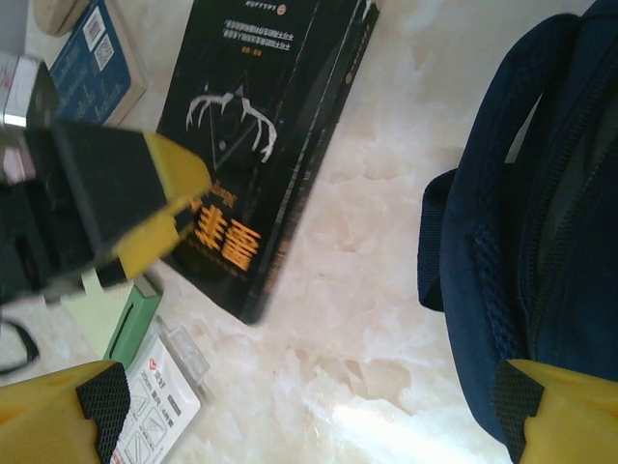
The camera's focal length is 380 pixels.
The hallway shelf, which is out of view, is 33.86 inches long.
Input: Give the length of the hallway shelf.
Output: The hallway shelf is 33.86 inches long.
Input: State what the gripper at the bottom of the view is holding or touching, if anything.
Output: The gripper does not appear to be holding anything.
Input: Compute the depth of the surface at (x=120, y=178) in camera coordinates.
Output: 16.0 cm
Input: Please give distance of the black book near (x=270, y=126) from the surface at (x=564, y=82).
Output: 16.0 cm
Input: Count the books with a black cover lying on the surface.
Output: Just one
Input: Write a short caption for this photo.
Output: Books and a navy bag on a marbled surface
